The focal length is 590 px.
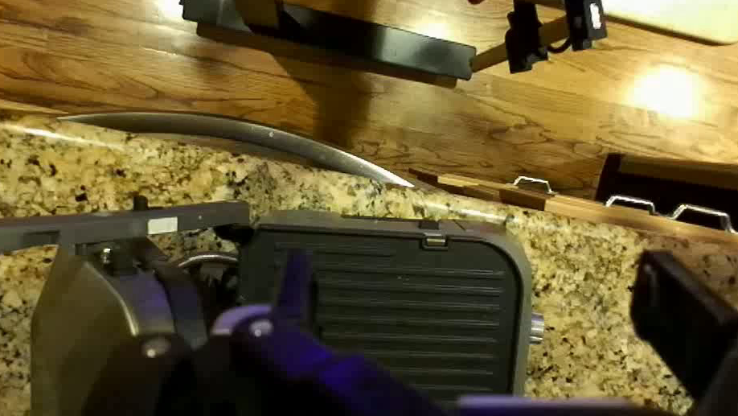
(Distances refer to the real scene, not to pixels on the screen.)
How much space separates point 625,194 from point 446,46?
1.908 feet

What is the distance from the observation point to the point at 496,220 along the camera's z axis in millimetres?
575

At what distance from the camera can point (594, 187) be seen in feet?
5.392

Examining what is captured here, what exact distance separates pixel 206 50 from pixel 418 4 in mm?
540

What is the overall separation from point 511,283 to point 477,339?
0.054 m

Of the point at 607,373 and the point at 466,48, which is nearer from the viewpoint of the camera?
the point at 607,373

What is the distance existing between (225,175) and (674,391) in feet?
1.690

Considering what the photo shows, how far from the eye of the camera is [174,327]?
10.51 inches

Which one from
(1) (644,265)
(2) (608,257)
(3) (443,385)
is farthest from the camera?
(2) (608,257)

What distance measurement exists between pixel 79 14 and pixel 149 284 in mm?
1357

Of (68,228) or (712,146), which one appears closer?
(68,228)

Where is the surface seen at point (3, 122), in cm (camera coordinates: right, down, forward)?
(-31.7, -7.4, 51.4)

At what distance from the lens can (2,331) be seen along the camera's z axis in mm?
526

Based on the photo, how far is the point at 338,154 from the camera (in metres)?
0.643

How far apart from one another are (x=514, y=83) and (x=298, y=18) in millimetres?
592

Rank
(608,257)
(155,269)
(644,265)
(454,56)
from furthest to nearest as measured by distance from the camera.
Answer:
(454,56) > (608,257) > (155,269) > (644,265)

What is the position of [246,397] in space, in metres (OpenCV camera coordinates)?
(-0.024, 0.037, 0.114)

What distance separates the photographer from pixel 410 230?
1.575 feet

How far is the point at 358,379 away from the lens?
92mm

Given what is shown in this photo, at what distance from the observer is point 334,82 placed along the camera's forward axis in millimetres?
1515

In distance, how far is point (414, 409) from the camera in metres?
0.085

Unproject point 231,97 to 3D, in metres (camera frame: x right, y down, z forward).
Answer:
(-0.345, -0.275, 1.484)

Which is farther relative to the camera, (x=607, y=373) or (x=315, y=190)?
(x=607, y=373)
